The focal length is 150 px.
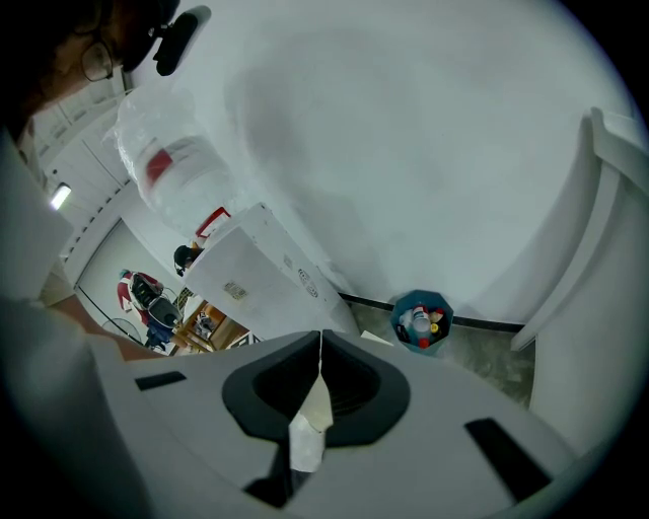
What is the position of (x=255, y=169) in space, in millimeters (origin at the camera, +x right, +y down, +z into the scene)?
(-278, -343, 533)

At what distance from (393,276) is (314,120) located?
1.904 ft

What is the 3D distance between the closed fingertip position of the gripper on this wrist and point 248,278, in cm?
34.3

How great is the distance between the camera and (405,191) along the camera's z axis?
0.320 m

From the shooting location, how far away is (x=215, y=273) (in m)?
0.357

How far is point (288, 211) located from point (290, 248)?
0.585 ft

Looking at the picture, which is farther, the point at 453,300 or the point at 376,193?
the point at 453,300

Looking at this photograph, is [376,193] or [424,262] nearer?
[376,193]

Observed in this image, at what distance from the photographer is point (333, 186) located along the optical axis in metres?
0.423

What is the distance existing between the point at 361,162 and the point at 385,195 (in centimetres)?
10.0

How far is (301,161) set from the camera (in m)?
0.410

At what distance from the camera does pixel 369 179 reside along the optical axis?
350 mm

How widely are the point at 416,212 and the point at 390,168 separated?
12.5 centimetres

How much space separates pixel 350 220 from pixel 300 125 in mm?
313

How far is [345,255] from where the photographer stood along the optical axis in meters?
0.660

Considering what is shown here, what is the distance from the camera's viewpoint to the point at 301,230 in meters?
0.690

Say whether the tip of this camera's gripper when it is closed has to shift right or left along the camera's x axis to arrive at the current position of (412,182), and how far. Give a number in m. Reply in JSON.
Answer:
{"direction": "right", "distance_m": 0.203}

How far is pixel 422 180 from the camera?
28.0 centimetres

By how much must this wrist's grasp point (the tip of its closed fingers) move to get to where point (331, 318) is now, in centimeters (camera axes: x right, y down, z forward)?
(3.1, 18.7, 44.7)

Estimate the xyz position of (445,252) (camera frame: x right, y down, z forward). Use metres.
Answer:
(0.344, -0.008, 0.370)

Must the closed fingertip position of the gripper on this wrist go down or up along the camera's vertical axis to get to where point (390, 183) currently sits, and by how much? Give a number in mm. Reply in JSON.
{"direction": "up", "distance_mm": 223}

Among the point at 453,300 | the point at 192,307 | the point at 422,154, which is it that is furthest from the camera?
the point at 192,307

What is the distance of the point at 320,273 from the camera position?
85.1cm

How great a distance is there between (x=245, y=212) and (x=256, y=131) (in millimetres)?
283

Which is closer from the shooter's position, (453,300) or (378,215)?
(378,215)

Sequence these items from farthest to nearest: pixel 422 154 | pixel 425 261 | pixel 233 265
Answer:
1. pixel 425 261
2. pixel 233 265
3. pixel 422 154

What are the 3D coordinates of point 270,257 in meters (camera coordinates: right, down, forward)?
(-0.139, 0.006, 0.377)
